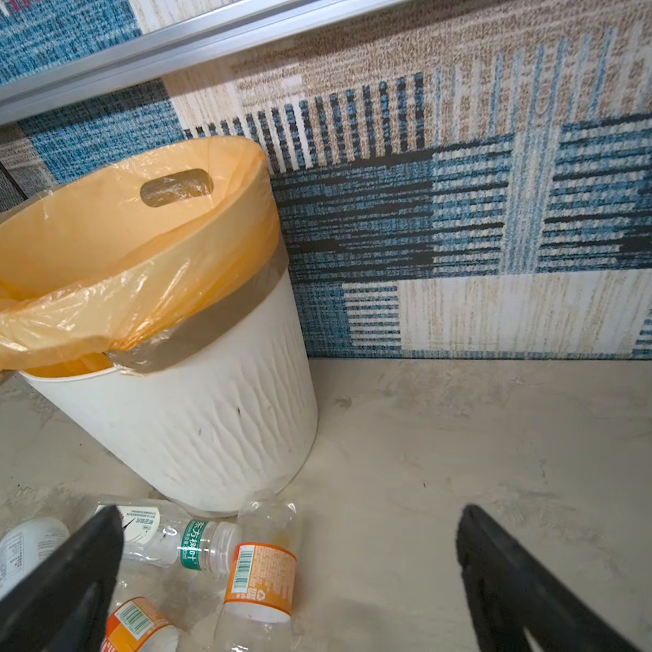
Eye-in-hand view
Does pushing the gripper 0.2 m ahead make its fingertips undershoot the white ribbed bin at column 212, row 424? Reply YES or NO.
NO.

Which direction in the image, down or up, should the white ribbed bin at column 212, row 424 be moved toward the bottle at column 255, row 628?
Down.

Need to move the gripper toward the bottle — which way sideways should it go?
Left.

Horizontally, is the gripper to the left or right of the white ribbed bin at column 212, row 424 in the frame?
Right.

